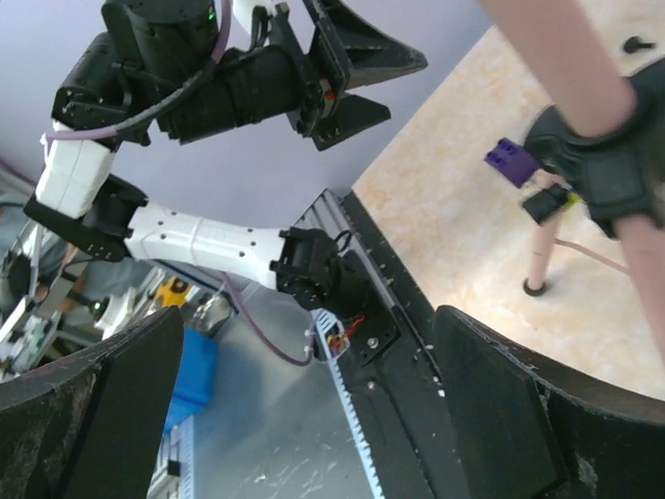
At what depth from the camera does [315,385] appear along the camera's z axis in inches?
24.76

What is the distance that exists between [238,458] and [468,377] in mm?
655

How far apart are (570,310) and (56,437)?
437 millimetres

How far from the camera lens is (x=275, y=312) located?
80.2 cm

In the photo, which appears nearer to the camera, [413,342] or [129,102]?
[129,102]

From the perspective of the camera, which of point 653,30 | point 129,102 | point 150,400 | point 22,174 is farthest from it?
point 22,174

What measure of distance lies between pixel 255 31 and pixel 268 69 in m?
0.050

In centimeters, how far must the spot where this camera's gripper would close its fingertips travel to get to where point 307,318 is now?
58.2

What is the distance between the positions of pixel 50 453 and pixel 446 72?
0.851 metres

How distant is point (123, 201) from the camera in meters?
0.545

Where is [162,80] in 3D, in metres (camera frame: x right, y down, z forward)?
(-0.121, -0.120, 0.315)

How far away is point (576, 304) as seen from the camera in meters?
0.418

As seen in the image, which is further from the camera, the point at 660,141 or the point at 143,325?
the point at 660,141

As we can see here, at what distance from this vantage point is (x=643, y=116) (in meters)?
0.149

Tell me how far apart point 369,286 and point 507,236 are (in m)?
0.197

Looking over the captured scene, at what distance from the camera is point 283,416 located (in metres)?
0.649

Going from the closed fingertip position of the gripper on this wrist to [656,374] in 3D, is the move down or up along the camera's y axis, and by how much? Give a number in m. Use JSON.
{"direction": "down", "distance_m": 0.074}

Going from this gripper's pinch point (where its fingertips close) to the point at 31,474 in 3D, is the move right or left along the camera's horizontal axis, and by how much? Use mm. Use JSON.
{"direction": "left", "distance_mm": 39}

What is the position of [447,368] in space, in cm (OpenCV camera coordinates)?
(3.4, 3.6, 13.6)

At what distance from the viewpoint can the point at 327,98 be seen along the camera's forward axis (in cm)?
35.1

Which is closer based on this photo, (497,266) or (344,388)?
(497,266)

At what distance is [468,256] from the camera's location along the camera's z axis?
1.776 feet

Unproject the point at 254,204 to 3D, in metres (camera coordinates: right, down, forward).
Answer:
(-0.151, -0.087, 0.862)

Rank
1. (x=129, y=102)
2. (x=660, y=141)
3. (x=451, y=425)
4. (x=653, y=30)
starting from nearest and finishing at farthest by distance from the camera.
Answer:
1. (x=660, y=141)
2. (x=129, y=102)
3. (x=451, y=425)
4. (x=653, y=30)

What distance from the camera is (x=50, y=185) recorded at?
46.4cm

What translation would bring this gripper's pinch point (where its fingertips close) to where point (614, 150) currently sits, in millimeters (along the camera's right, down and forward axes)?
(104, -55, 6)

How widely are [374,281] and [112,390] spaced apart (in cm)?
56.2
